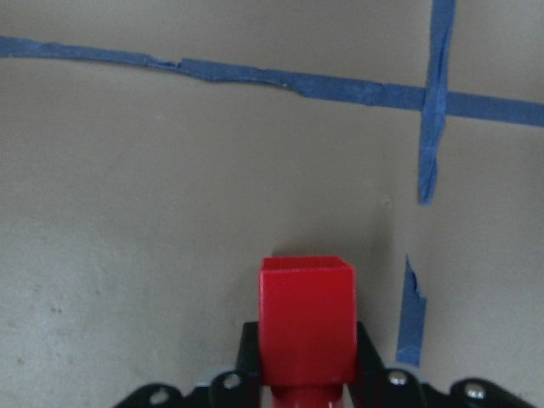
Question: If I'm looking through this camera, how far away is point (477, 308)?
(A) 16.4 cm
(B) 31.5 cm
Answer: (A)

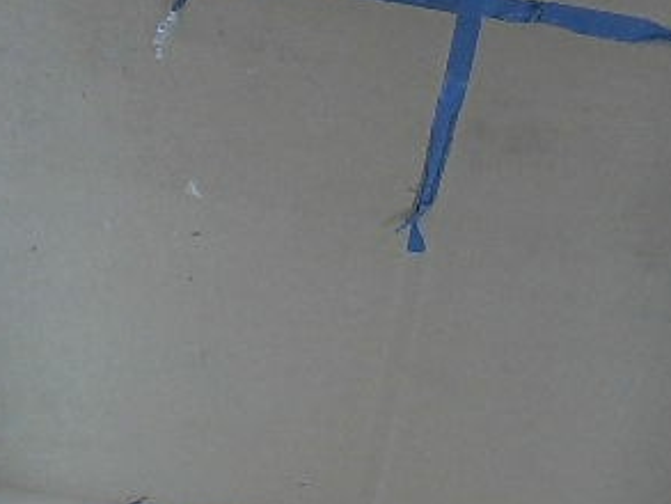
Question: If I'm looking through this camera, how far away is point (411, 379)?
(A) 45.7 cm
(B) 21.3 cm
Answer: (A)

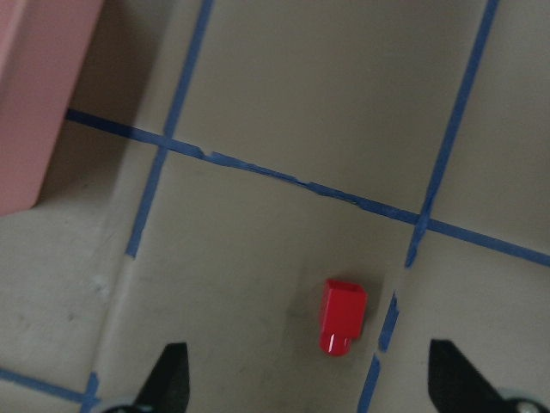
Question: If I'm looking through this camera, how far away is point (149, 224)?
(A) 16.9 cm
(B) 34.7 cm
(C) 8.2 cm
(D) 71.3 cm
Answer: (B)

